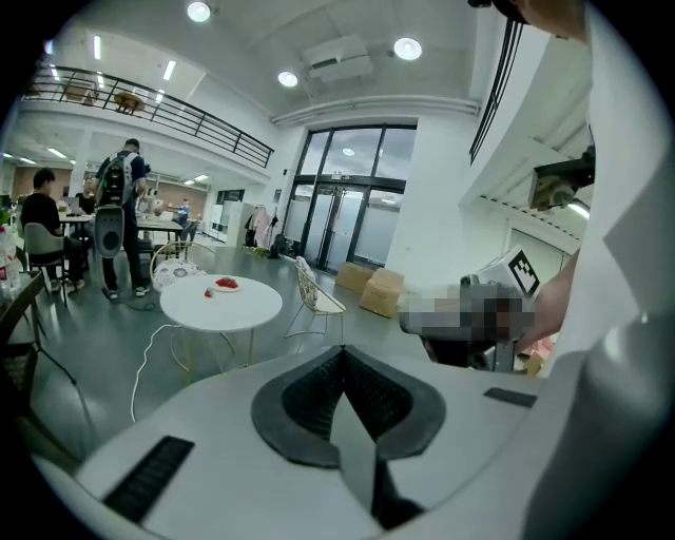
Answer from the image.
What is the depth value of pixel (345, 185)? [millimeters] Approximately 3968 mm.
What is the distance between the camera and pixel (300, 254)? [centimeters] Approximately 460.4 cm.
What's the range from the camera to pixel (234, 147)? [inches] Approximately 136.9 in.
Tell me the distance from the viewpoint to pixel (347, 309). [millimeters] Approximately 2481 mm.
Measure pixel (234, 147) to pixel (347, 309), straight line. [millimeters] Approximately 5380 mm.
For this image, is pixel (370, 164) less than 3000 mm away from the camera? No.
